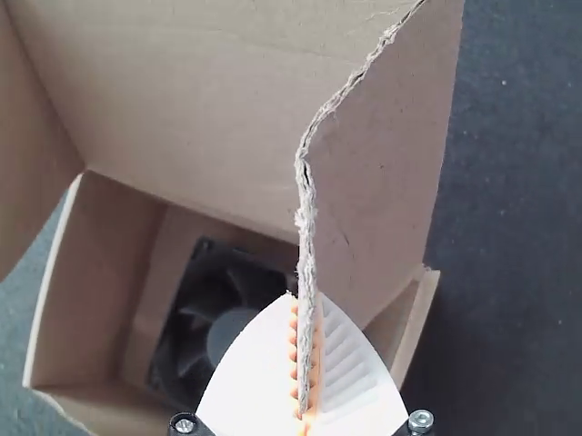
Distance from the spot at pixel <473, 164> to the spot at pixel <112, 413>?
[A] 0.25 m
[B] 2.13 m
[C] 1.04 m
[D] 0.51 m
[A]
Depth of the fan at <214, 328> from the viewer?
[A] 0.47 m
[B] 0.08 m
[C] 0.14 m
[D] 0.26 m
[D]
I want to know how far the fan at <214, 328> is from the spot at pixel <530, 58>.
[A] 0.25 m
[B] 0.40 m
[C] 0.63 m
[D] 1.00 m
[A]
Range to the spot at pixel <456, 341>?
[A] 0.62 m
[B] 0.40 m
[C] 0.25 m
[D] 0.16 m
[C]
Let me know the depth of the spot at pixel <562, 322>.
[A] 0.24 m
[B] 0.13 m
[A]
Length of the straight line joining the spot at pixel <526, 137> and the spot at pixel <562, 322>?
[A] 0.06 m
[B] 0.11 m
[B]
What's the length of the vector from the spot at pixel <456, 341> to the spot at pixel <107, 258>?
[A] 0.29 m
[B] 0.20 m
[B]
